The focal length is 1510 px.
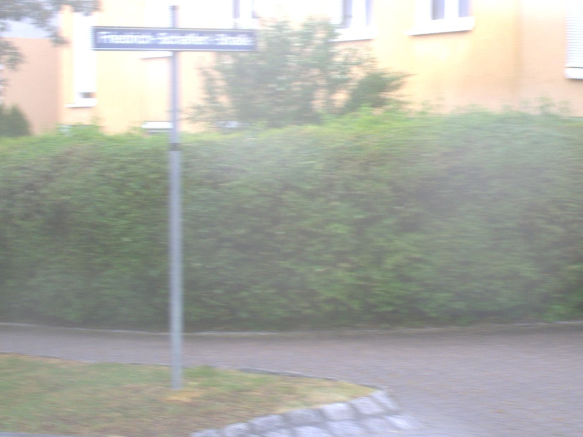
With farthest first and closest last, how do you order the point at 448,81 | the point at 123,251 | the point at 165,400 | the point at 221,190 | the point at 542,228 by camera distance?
the point at 448,81 → the point at 123,251 → the point at 221,190 → the point at 542,228 → the point at 165,400

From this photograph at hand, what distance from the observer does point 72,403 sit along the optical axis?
31.7ft

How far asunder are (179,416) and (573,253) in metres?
6.87

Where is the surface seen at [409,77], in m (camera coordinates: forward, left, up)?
(23.30, -1.83, 2.18)

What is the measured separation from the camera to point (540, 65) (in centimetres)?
2110

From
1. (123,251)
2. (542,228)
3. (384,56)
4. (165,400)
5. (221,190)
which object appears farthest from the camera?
(384,56)

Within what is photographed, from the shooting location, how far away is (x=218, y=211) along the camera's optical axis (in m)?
16.4

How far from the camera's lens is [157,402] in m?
9.51

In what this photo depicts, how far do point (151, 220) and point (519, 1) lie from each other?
7.02 m

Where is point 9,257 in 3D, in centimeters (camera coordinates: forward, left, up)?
(1954, 364, -51)

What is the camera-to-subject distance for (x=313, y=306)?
15.8 meters

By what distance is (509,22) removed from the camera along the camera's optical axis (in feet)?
70.1

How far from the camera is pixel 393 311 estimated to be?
611 inches

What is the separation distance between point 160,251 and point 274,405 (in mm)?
7970

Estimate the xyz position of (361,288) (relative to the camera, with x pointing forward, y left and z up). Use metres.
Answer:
(15.46, -0.72, -0.72)

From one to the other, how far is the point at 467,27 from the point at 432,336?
27.5 ft

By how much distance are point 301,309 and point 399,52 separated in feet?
27.5

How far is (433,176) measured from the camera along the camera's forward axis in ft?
49.1

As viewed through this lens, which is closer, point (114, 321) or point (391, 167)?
point (391, 167)

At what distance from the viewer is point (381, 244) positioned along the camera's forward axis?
50.6 feet

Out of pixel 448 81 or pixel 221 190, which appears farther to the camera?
pixel 448 81

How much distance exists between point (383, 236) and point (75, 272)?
476 cm

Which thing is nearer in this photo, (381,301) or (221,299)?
(381,301)
